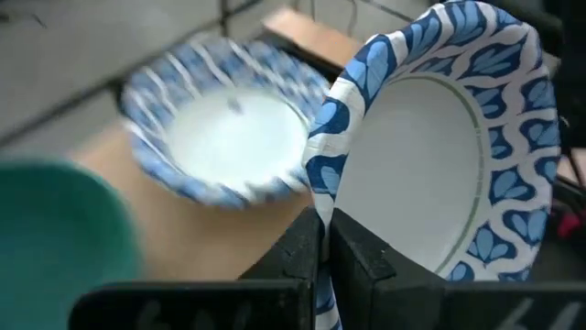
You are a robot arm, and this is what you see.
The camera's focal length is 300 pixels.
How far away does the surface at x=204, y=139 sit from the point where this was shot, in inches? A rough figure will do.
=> 9 in.
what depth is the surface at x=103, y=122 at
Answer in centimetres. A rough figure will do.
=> 136 cm.
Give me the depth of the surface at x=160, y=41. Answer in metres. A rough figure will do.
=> 1.74 m.
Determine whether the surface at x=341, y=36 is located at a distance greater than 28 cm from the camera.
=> Yes.
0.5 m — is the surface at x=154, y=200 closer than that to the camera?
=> Yes.
